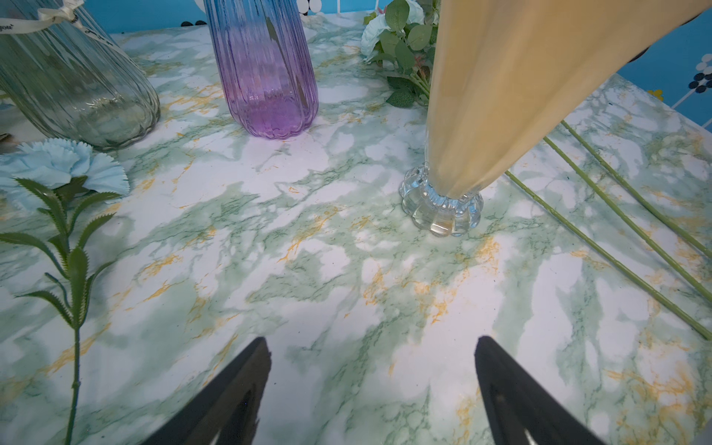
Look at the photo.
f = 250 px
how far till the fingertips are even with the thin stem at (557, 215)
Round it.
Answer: Roughly 19 centimetres.
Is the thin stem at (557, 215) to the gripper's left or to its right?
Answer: Right.
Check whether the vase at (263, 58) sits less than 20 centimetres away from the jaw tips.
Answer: No.
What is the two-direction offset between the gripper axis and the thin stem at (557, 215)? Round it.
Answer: Right: 22 centimetres; down: 5 centimetres.
